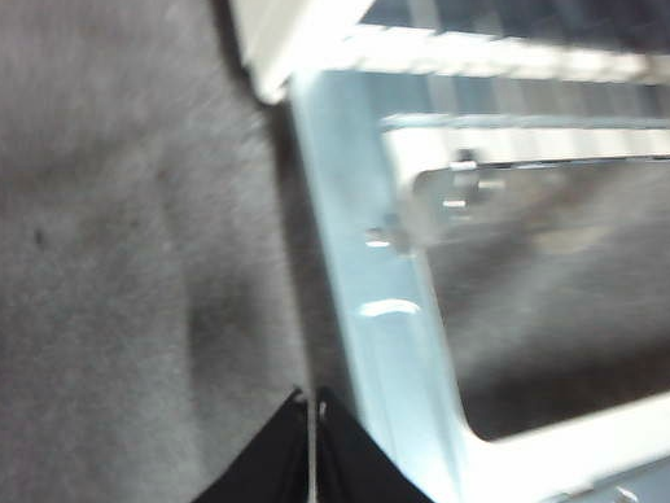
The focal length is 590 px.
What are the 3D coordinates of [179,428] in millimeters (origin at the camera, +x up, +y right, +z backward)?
(-54, -47, -177)

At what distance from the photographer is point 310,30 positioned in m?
0.166

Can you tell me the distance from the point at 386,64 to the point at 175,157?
0.078 meters

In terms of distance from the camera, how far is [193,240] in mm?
196

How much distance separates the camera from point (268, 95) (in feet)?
0.634

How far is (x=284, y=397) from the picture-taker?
0.193m

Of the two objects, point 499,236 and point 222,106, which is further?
point 499,236

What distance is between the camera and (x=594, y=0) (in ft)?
0.967

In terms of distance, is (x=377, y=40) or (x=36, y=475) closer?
(x=36, y=475)

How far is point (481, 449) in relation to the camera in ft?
0.567

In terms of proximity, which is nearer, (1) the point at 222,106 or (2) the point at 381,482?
(2) the point at 381,482

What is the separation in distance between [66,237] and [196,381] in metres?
0.060

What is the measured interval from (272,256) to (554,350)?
0.125 metres

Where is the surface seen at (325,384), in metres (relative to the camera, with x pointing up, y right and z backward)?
(-0.046, -0.003, -0.201)

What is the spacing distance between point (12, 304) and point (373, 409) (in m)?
0.108

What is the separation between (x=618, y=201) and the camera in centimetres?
29.0

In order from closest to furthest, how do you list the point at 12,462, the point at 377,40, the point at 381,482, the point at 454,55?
the point at 381,482, the point at 12,462, the point at 377,40, the point at 454,55

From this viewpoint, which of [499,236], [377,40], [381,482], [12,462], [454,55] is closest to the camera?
[381,482]

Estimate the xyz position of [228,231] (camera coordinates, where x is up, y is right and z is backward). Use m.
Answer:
(0.007, -0.037, -0.203)

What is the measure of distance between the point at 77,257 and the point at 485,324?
152 millimetres

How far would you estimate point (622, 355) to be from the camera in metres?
0.261

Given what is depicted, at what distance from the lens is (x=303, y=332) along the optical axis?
203mm

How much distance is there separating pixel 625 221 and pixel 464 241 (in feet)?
0.314
